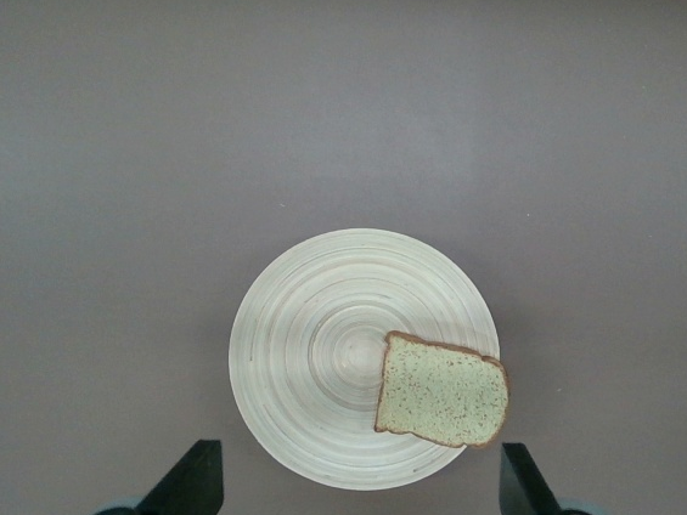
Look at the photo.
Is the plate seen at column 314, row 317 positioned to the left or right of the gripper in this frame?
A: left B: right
A

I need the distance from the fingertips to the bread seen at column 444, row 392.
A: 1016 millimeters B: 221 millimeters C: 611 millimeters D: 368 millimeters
D

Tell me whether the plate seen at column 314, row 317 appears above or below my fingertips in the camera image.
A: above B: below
A

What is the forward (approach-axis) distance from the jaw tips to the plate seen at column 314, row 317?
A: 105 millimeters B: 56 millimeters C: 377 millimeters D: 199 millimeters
C

